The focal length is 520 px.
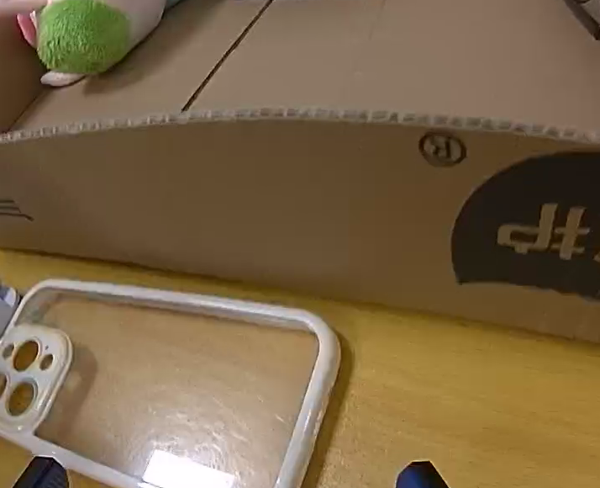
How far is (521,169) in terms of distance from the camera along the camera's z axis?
9.7 centimetres

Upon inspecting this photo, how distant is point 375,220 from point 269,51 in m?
0.199

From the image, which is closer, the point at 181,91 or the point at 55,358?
the point at 55,358

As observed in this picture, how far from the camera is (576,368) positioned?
144 mm

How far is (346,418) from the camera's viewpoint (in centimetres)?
15.3

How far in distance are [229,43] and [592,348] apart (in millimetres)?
269

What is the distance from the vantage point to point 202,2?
373 millimetres

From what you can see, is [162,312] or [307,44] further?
[307,44]

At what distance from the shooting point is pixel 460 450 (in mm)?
138

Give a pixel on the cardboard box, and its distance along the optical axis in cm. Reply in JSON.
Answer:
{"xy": [312, 212], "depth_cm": 13.6}

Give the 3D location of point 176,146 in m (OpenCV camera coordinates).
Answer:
(-0.031, -0.025, 0.128)

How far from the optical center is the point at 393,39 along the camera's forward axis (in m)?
0.269

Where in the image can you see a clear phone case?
(177,393)

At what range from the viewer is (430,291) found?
0.491 feet

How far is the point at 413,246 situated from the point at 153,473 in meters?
0.110

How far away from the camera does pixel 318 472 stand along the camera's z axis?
0.473 feet

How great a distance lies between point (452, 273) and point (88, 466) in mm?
135

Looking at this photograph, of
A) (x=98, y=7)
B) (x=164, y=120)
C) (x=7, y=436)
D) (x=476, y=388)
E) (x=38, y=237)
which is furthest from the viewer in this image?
(x=98, y=7)

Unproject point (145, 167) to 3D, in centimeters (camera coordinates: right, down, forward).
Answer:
(-4.3, -2.2, 14.1)
